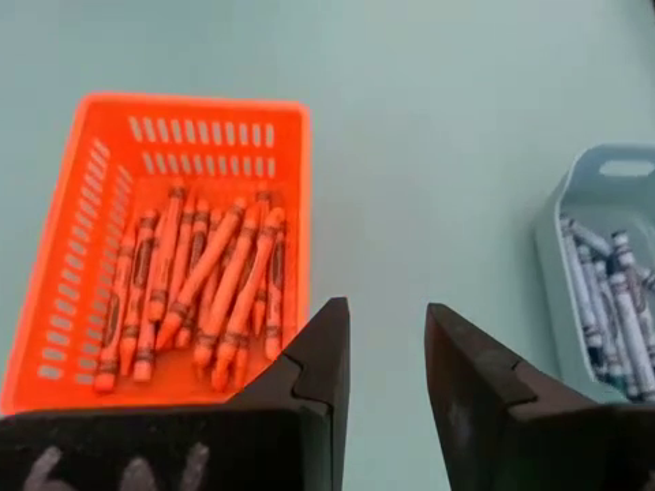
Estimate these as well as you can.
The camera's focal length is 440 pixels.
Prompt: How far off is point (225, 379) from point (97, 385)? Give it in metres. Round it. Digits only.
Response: 0.06

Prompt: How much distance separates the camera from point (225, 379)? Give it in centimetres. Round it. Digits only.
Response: 22

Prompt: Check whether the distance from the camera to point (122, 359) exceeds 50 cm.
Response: no

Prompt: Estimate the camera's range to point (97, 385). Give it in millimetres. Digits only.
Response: 215

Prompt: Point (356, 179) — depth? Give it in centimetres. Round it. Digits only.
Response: 28

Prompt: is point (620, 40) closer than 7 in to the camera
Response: no

